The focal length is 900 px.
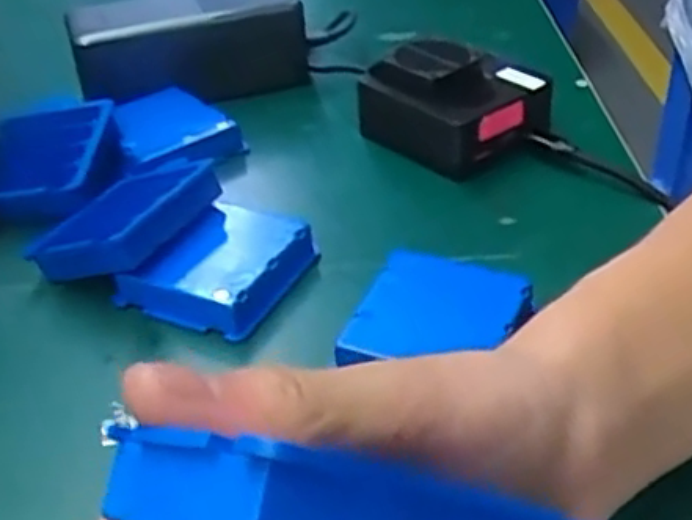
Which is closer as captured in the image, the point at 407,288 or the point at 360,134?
the point at 407,288

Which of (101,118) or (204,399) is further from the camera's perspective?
(101,118)

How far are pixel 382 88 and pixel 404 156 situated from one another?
1.44 inches

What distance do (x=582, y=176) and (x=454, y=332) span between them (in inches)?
5.67

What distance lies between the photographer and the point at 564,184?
44.7cm

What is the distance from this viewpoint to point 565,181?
0.45 meters

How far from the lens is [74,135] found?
0.45 metres

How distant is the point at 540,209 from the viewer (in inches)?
16.62

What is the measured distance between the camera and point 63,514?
0.31 metres

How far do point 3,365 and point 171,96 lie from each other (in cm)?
20.2

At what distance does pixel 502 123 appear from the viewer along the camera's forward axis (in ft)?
1.46

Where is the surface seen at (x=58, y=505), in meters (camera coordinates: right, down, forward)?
(-0.098, 0.084, 0.310)

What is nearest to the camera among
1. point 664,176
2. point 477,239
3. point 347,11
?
point 477,239

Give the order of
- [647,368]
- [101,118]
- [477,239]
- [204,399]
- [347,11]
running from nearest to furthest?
[204,399] → [647,368] → [477,239] → [101,118] → [347,11]

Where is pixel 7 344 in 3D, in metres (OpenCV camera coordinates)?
(-0.137, 0.034, 0.368)

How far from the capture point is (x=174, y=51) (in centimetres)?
50.0

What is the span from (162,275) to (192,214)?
3.2 centimetres

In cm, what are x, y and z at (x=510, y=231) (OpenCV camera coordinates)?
(7.5, -1.3, 41.0)

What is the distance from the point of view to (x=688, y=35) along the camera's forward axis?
0.71m

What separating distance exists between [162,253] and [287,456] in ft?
0.89

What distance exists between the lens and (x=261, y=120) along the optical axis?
1.684 feet

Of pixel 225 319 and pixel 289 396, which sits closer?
pixel 289 396

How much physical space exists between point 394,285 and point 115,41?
0.23 meters
